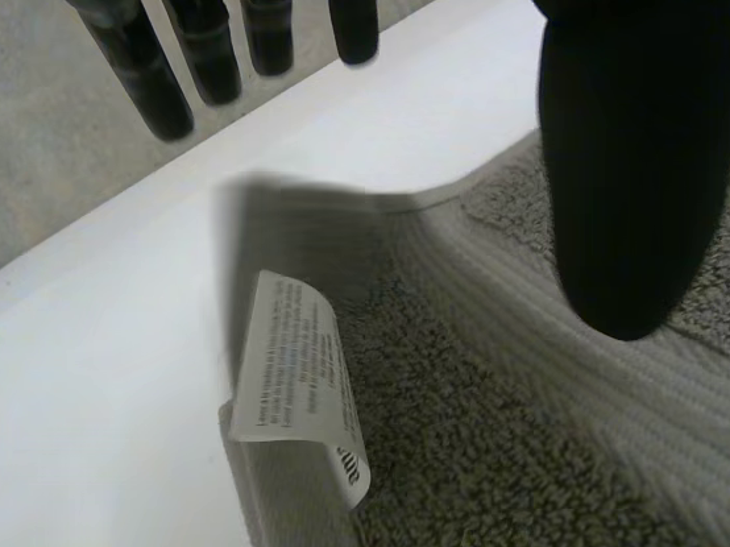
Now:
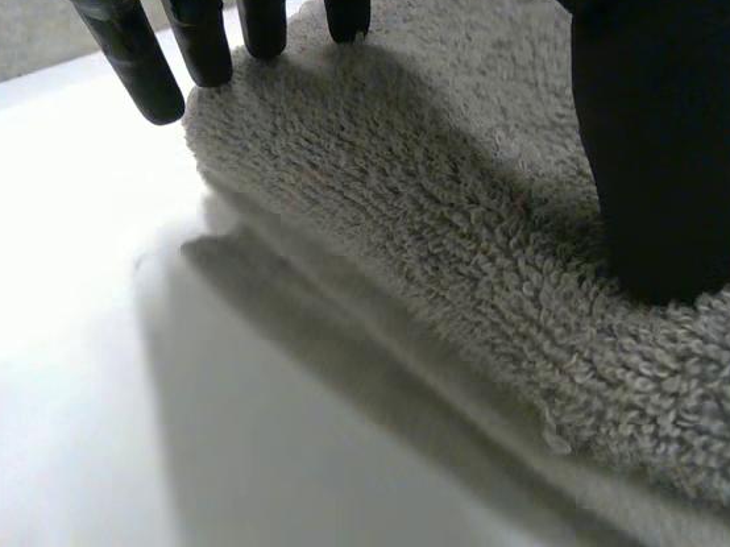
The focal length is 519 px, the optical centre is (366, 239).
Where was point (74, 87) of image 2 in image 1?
[310, 95]
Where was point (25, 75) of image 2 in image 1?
[246, 97]
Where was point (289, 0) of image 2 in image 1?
out of view
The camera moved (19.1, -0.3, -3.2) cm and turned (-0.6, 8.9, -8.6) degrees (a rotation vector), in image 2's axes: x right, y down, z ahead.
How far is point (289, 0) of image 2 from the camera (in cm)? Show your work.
In image 1: out of view, so can't triangulate
Depth ≈ 64.2 cm
